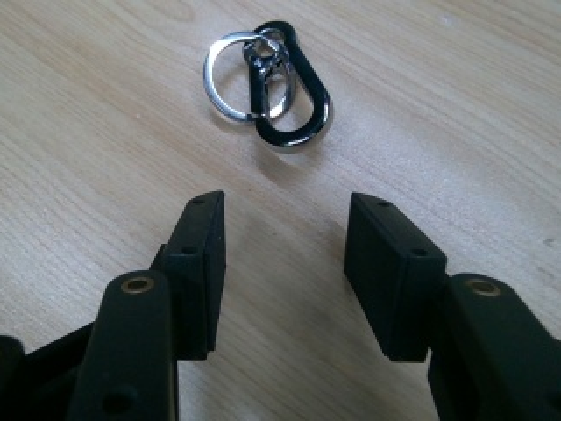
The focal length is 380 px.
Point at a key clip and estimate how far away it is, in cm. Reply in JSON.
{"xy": [276, 58], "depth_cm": 11.9}
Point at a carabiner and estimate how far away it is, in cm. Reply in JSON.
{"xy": [277, 30], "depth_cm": 12.1}
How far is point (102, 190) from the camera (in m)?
0.12
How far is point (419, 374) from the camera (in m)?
0.10
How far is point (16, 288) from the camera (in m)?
0.11
